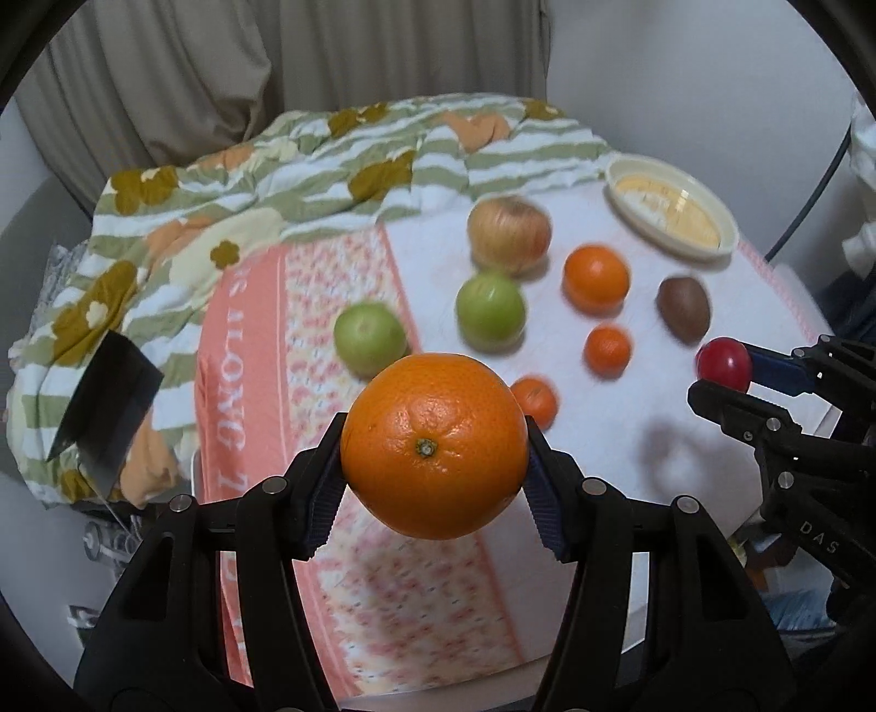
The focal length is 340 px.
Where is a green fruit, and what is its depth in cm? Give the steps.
Pixel: (369, 334)
Endpoints: (339, 357), (396, 317)
Apparent size = sqrt((396 - 339)**2 + (357 - 317)**2) = 70 px
Real size ~ 4.8 cm
Depth = focal length * real size / apparent size = 340 * 4.8 / 70 = 23.3 cm
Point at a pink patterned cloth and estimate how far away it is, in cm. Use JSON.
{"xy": [399, 612], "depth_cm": 15.4}
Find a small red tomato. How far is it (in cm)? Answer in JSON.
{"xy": [722, 362], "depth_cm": 11.1}
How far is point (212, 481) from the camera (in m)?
0.17
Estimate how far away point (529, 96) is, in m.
1.20
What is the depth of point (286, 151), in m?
0.83
